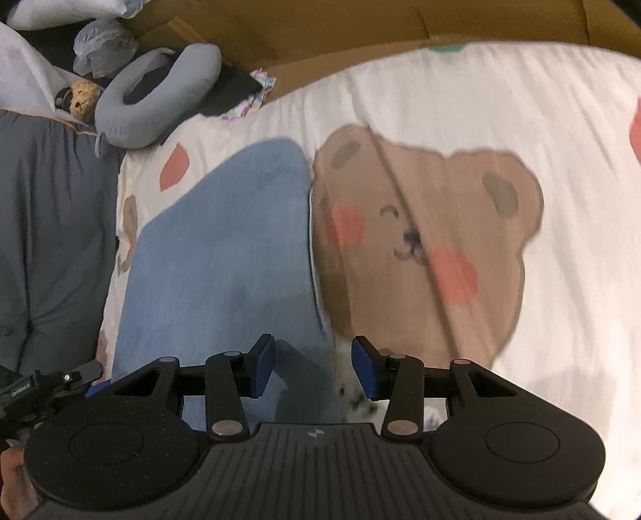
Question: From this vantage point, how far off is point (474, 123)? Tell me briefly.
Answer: Relative to the camera, point (474, 123) sits at a depth of 192 millimetres.

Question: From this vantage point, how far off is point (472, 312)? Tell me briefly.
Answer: Relative to the camera, point (472, 312) sits at a depth of 159 millimetres.

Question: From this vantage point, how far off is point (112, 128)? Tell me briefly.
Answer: Relative to the camera, point (112, 128) sits at a depth of 420 millimetres.

